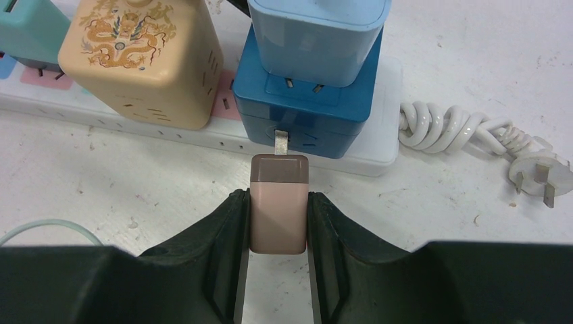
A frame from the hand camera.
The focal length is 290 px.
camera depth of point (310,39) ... 95 mm
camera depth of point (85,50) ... 126 mm
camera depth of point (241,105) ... 128 mm
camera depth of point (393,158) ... 176 mm
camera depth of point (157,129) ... 188 mm
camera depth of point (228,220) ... 101 mm
